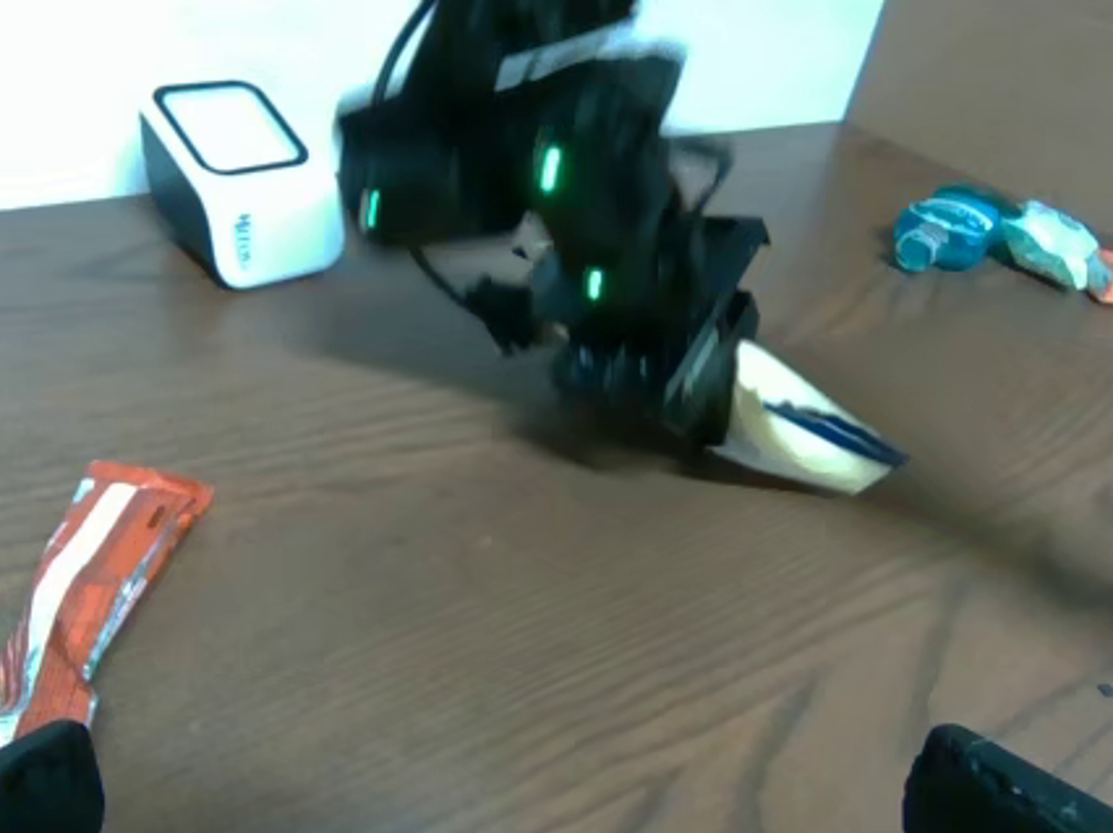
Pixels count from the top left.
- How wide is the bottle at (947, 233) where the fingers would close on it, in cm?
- Roughly 8.3 cm
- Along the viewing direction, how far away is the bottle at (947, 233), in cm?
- Roughly 69.2 cm
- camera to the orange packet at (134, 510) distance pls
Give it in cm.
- Roughly 35.6 cm
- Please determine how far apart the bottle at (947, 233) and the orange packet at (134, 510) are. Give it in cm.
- Roughly 65.6 cm
